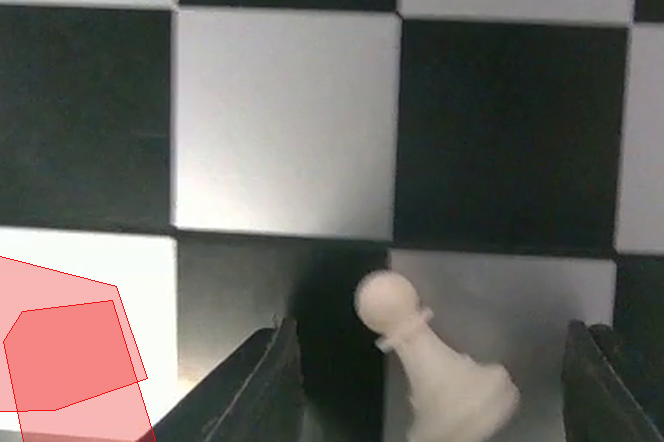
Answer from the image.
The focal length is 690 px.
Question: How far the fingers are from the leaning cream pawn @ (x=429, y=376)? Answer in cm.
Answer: 0.7cm.

